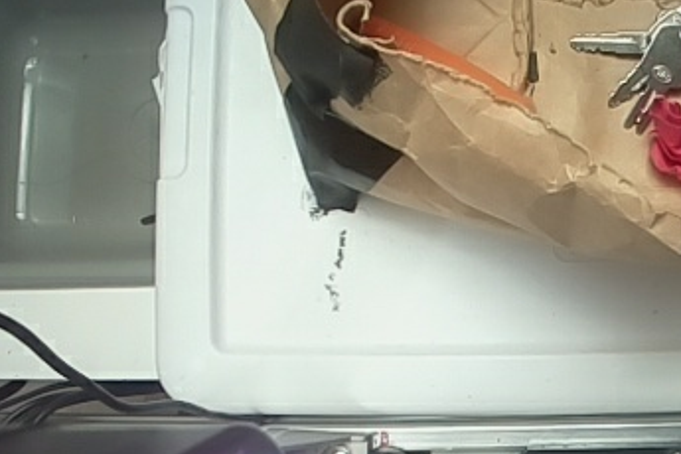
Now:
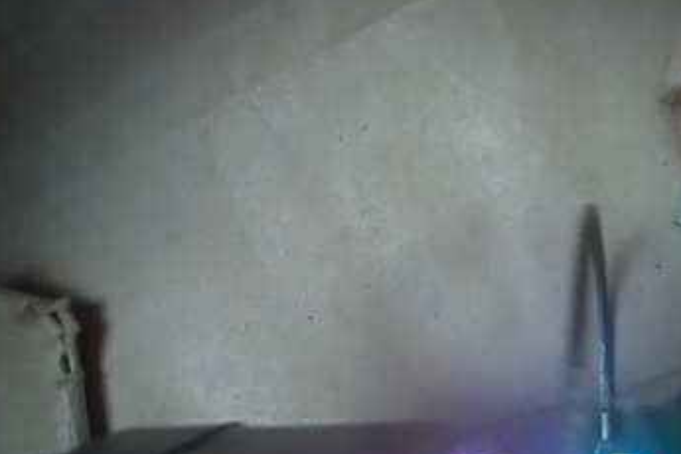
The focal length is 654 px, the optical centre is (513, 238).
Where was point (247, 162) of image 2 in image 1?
out of view
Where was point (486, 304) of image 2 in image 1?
out of view
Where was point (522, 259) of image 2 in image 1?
out of view
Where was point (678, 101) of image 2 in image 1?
out of view
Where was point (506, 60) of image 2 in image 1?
out of view
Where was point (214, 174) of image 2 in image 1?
out of view
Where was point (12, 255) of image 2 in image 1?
out of view
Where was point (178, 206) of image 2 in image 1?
out of view
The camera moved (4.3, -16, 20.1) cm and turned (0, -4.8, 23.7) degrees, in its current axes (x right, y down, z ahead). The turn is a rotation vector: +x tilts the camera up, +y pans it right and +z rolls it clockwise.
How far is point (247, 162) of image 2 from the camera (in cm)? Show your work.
Match in image 1: out of view, so can't triangulate
Depth ≈ 9.5 cm
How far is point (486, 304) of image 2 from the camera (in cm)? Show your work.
Match in image 1: out of view, so can't triangulate
Depth ≈ 9.1 cm
